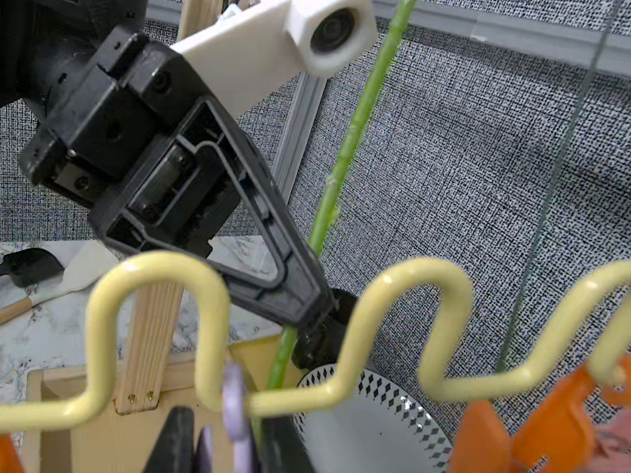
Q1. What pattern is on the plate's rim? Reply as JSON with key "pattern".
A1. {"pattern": "black and white checks or diamonds"}

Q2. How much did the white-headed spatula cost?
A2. Can't tell from the photo.

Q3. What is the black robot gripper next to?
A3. The black robot gripper is next to a long green stem-like stick.

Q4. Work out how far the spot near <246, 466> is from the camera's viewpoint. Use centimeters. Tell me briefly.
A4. Estimated at 8.4 centimetres.

